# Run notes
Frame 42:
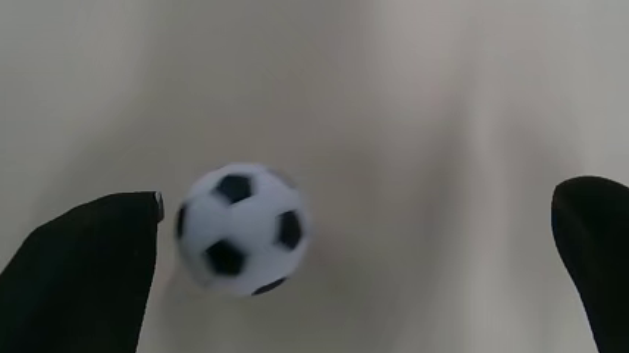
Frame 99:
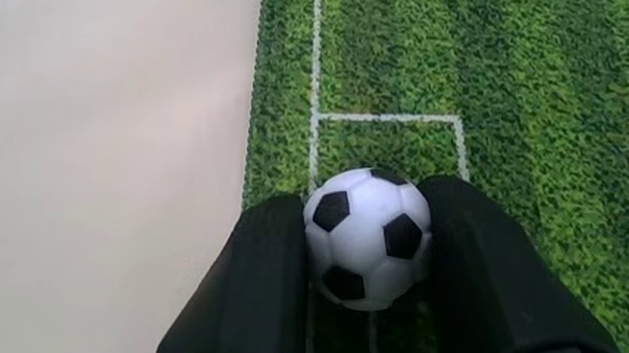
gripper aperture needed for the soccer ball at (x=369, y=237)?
18 millimetres
